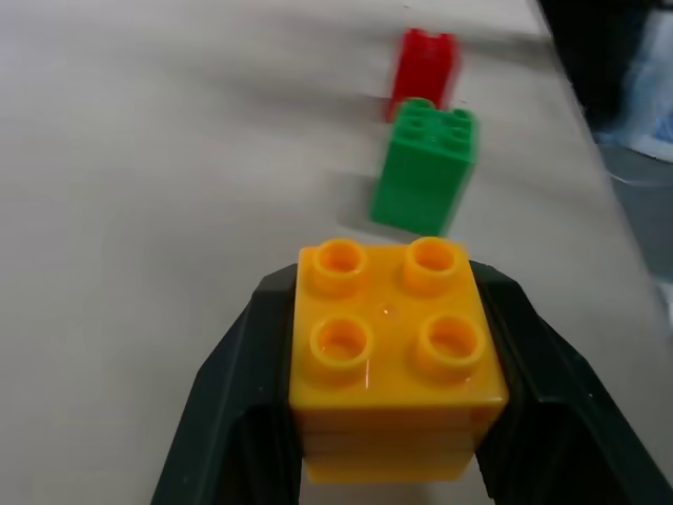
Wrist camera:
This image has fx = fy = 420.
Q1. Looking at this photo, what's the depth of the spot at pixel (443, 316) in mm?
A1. 65

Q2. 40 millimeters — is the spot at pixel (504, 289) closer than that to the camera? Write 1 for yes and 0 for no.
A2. 0

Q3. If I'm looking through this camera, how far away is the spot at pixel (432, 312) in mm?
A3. 70

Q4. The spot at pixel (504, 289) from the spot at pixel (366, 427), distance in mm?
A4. 35

